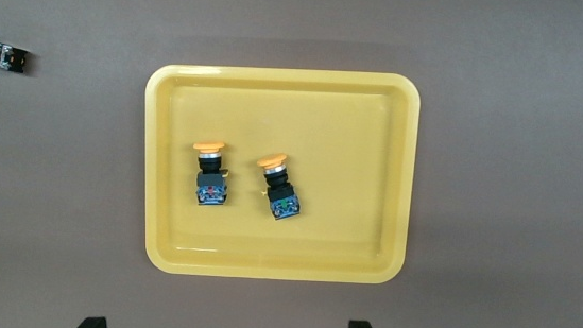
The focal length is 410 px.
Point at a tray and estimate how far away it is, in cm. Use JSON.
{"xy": [363, 137], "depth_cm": 52.6}
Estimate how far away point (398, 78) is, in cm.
48.5
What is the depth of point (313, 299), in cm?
56.5
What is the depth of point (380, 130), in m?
0.524
